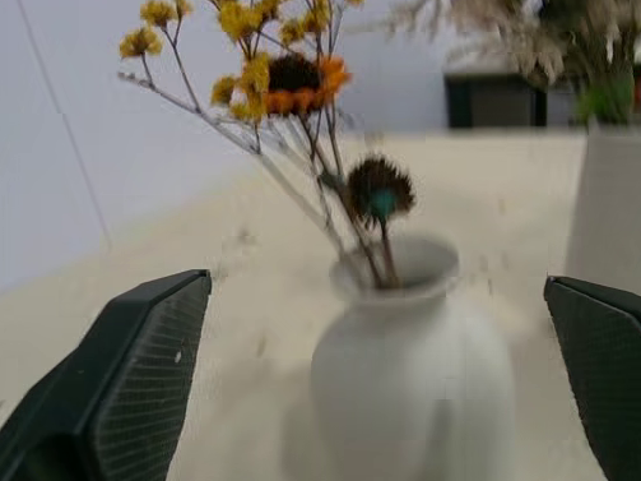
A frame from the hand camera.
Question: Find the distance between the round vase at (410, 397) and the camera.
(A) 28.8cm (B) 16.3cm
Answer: B

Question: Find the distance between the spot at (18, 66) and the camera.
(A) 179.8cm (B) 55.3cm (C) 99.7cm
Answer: B

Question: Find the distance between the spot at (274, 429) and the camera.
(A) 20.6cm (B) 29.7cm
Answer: B

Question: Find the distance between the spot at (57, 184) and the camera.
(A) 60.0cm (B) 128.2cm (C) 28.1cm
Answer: A

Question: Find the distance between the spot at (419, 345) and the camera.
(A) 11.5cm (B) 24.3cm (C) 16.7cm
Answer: C

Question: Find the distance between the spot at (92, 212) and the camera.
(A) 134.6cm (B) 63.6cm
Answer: B

